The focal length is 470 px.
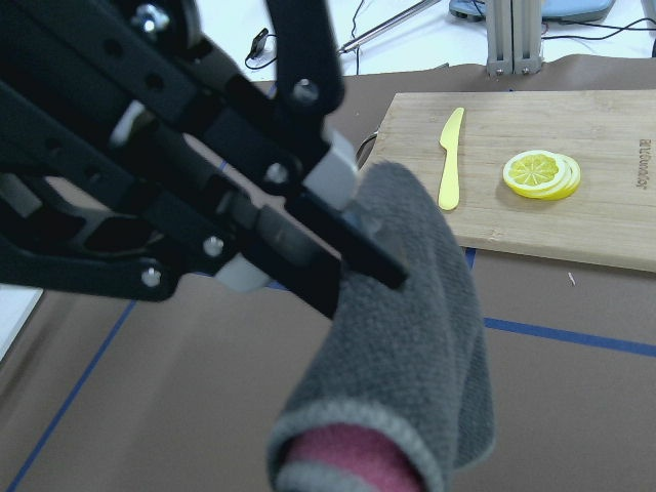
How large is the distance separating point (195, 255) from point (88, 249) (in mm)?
26

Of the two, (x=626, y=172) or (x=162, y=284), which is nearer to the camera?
(x=162, y=284)

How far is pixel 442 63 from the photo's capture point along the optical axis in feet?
2.946

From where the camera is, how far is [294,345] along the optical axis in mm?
492

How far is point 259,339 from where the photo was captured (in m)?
0.512

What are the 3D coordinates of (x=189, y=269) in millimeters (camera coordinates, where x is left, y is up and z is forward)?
(34, -6, 116)

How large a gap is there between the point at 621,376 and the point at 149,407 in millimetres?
449

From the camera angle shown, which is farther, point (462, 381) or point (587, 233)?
point (587, 233)

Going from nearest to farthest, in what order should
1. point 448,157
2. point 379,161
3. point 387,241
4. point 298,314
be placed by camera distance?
point 387,241 → point 298,314 → point 448,157 → point 379,161

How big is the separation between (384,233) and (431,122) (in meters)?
0.529

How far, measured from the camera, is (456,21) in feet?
3.166

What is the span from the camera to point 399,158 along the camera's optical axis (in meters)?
0.594

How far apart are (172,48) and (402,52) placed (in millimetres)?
958

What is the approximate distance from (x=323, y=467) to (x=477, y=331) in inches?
2.60

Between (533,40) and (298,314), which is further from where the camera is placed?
(533,40)

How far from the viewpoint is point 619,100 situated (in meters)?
0.536

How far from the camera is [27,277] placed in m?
0.114

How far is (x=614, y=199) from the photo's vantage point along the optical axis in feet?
1.508

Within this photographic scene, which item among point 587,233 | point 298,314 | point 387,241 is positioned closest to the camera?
point 387,241

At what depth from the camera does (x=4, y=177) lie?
0.114 m

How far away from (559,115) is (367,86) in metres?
0.296

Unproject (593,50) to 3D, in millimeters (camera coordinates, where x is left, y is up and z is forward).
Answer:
(-431, 316, 769)

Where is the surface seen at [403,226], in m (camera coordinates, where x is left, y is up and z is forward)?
(-0.022, 0.006, 0.142)
